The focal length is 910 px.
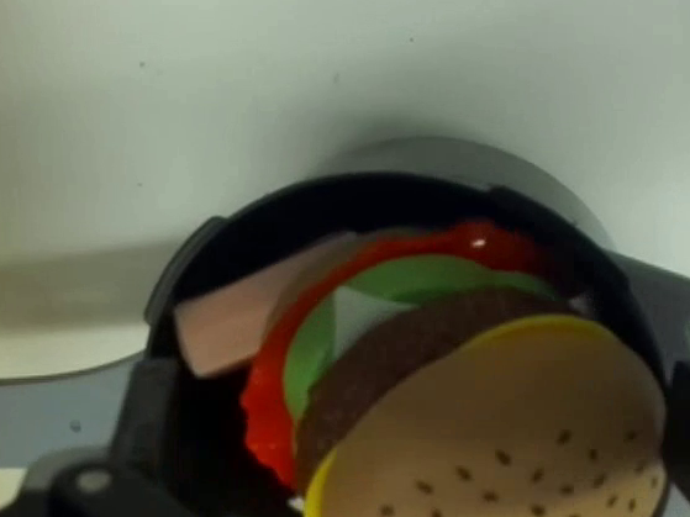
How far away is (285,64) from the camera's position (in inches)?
10.70

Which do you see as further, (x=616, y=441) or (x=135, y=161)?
(x=135, y=161)

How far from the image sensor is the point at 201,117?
0.278 meters

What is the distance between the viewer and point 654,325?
0.187m

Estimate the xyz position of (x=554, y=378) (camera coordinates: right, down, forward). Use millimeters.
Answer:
(36, 21, 163)

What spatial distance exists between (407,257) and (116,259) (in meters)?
0.134

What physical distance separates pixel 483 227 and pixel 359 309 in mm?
30

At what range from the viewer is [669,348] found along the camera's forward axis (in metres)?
0.187

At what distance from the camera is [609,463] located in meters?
0.167

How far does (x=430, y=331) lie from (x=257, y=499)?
7.3cm

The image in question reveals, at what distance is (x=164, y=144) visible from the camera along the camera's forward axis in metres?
0.281

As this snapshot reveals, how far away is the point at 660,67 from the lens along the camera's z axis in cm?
26.0

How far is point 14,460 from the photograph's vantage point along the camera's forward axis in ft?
0.761

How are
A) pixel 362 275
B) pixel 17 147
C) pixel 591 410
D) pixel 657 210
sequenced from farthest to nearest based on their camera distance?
pixel 17 147
pixel 657 210
pixel 362 275
pixel 591 410

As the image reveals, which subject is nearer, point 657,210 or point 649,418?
point 649,418

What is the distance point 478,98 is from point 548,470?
5.21 inches

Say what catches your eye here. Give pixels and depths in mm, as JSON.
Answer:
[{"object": "pot", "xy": [361, 191], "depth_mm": 193}]

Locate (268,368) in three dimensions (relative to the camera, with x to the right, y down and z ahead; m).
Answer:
(-0.017, 0.024, 0.193)
